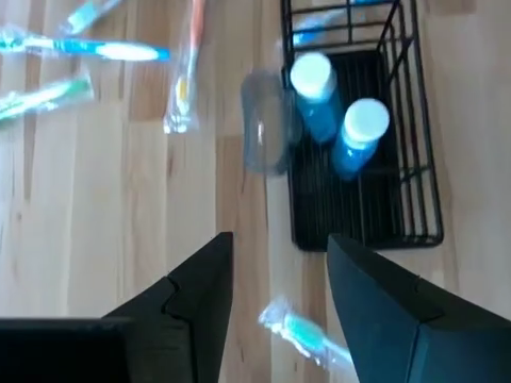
How far must I push the gripper forward so the fingertips line up with the small blue bottle at 367,116?

8.7 centimeters more.

How far the fingers are from the toothbrush at 10,40?

It measures 38.5 centimeters.

What is the projected distance from the fingertips to the white cap at 313,76 along the approach direction?

Approximately 10.4 centimeters.

Report the horizontal and vertical correction that brings the gripper in line with the white cap at 313,76.

2.5 centimeters right and 5.2 centimeters up in the gripper's own frame.

